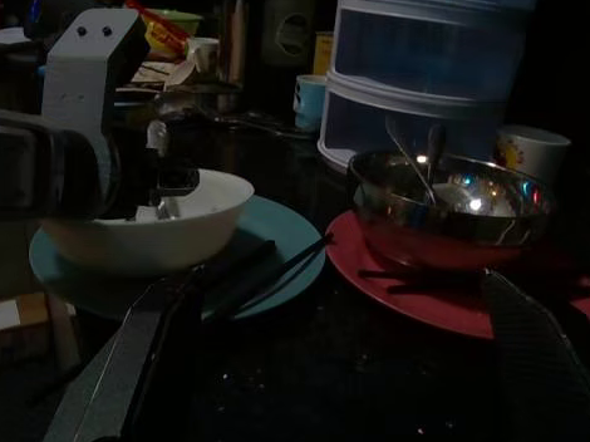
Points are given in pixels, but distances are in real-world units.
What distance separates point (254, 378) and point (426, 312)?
13.5 centimetres

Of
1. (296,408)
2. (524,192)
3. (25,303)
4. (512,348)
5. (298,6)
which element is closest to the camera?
(512,348)

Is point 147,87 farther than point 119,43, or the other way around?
point 147,87

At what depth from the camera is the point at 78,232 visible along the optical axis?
0.292 m

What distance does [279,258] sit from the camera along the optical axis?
0.387m

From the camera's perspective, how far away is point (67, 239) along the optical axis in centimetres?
30.1

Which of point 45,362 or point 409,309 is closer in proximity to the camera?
point 45,362

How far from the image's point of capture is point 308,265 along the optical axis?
0.371m

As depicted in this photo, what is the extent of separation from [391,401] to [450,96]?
1.234 ft

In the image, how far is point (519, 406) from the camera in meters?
0.088

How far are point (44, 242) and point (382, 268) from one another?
0.825ft

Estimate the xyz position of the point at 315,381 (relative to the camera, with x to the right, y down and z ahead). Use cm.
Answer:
(1.2, 9.0, 28.9)

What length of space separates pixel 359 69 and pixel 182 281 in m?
0.554

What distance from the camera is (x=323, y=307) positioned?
13.82 inches

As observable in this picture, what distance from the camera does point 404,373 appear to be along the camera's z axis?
0.998 feet

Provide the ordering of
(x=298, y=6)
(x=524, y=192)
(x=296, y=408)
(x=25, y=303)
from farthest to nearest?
(x=298, y=6)
(x=524, y=192)
(x=25, y=303)
(x=296, y=408)

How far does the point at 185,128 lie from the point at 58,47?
433 millimetres

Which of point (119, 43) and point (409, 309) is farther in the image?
point (409, 309)

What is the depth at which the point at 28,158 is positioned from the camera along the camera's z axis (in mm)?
245

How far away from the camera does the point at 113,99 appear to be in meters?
0.293

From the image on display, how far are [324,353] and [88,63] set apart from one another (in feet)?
0.718

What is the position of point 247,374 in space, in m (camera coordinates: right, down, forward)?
(-0.026, 0.086, 0.287)

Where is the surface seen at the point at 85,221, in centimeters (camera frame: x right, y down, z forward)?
(-11.7, 0.0, 28.6)
